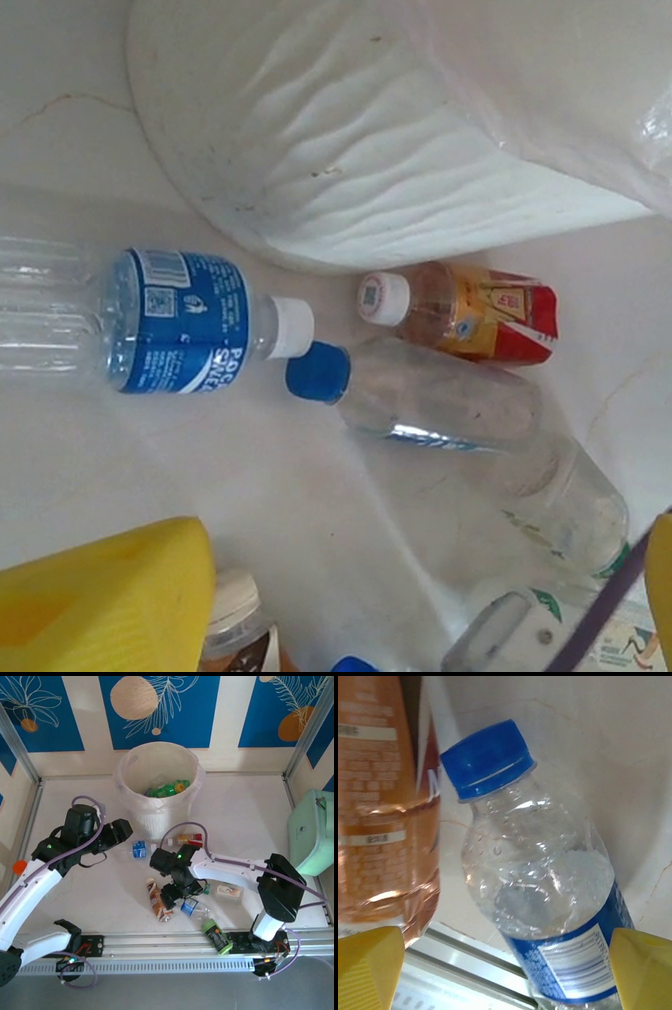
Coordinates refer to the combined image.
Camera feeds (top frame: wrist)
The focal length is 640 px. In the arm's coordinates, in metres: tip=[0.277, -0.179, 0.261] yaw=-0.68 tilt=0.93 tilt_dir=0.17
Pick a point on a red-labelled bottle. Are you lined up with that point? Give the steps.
Red-labelled bottle: at (468, 306)
Spot straight below the gripper: (61, 483)
Error right in the image ≈ 0.190 m
Error up in the image ≈ 0.092 m
Image right, in the arm's axes = (cos(yaw), sin(yaw)) = (cos(-0.68), sin(-0.68)) = (0.778, -0.629)
Image up, in the arm's axes = (-sin(yaw), cos(yaw)) = (0.629, 0.778)
Move = error right · image right + error up · image up = 0.190 · (0.778, -0.629) + 0.092 · (0.629, 0.778) = (0.206, -0.048) m
New position = tip + move = (0.277, -0.179) + (0.206, -0.048) = (0.483, -0.227) m
Distance to move = √(0.206² + (-0.048)²) = 0.212 m
Lined up (within 0.02 m)? 0.212 ≥ 0.02, so no
